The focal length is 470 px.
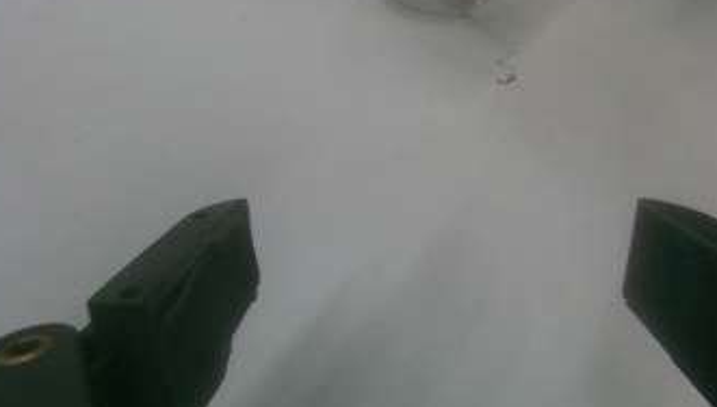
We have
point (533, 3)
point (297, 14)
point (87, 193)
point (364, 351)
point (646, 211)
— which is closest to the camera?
point (646, 211)

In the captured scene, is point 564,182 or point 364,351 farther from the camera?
point 564,182

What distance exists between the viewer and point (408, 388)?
13.1 centimetres

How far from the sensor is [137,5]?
0.233m

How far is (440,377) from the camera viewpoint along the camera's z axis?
133mm

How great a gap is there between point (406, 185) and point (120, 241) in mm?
97

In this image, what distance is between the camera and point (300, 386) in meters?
0.130

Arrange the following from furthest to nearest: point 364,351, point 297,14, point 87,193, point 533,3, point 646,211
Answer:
point 533,3, point 297,14, point 87,193, point 364,351, point 646,211

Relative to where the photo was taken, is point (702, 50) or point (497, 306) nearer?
point (497, 306)

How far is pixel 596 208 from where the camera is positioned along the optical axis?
0.573ft

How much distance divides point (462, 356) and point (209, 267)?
0.286ft

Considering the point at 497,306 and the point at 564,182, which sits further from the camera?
the point at 564,182

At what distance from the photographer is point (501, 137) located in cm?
19.5

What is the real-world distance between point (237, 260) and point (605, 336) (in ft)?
0.388

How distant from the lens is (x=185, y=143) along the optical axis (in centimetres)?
18.0

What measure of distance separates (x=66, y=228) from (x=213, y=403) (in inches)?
2.99

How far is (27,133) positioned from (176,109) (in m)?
0.051

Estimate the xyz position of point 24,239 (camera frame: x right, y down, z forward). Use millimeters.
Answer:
(-102, 11, 152)

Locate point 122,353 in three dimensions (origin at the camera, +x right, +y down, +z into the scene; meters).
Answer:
(-0.032, 0.020, 0.066)

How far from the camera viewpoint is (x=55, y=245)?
0.151 meters

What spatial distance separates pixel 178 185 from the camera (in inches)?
6.63

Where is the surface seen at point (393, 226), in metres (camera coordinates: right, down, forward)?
(0.012, 0.008, 0.164)

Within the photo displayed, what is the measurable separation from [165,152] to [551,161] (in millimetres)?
150
